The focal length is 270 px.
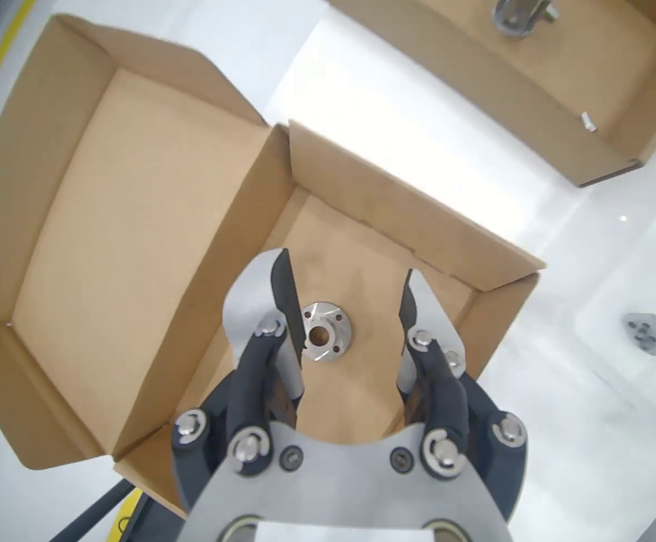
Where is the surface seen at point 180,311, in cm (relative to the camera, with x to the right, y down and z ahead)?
(-11.5, 3.1, 20.4)

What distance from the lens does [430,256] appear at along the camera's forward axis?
0.231 meters

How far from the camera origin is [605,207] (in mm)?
224

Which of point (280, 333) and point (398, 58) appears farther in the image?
point (398, 58)

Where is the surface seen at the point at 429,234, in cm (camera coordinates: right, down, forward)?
(8.1, -2.9, 20.9)

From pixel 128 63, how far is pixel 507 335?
16.64 inches

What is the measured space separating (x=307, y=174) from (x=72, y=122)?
228 millimetres

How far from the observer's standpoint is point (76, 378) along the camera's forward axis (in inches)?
8.89

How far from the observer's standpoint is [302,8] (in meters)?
0.801

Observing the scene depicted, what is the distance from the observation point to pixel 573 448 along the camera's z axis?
23.2 cm

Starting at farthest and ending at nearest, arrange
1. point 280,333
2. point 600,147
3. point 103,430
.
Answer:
point 103,430
point 600,147
point 280,333

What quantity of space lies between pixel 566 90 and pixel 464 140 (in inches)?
4.31

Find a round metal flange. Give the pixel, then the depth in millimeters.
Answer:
(321, 338), 252 millimeters

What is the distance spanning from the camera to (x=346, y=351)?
0.825ft

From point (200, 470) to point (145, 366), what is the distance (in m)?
0.182

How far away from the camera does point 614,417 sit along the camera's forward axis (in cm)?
22.6

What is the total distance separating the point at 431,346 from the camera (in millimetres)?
88

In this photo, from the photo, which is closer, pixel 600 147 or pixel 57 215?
pixel 600 147
